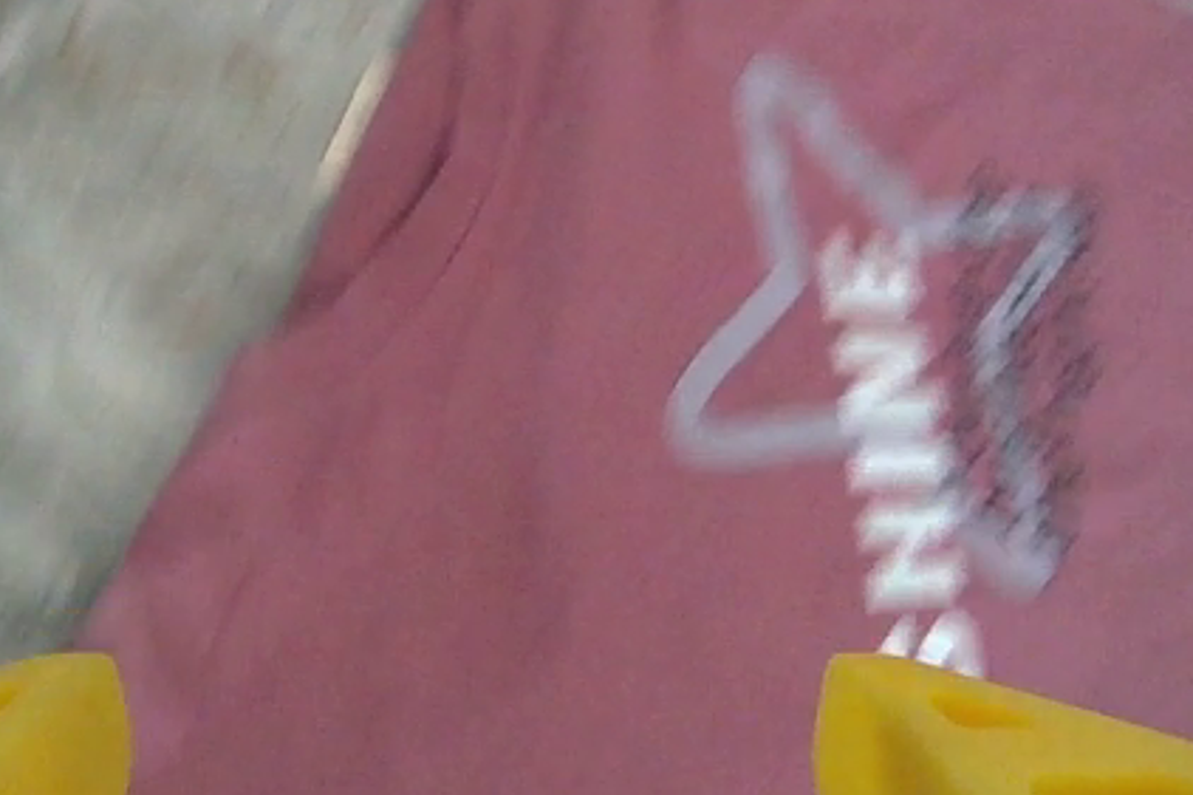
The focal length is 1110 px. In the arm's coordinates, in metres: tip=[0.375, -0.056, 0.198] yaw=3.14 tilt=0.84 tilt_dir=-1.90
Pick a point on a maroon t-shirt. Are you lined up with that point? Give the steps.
Maroon t-shirt: at (821, 275)
Spot straight below the gripper: (204, 697)
Error right in the picture ≈ 0.180 m
Error up in the picture ≈ 0.123 m
Picture right, in the arm's axes = (cos(yaw), sin(yaw)) = (cos(3.14), sin(3.14)) = (-1.000, 0.002)
Picture up, in the arm's axes = (-sin(yaw), cos(yaw)) = (-0.002, -1.000)
Move = error right × picture right + error up × picture up = 0.180 × (-1.000, 0.002) + 0.123 × (-0.002, -1.000) = (-0.180, -0.123) m
Target = tip + move = (0.375, -0.056) + (-0.180, -0.123) = (0.195, -0.179) m
Length of the move = √((-0.180)² + (-0.123)²) = 0.218 m
Lined up (within 0.02 m)? 0.218 ≥ 0.02, so no
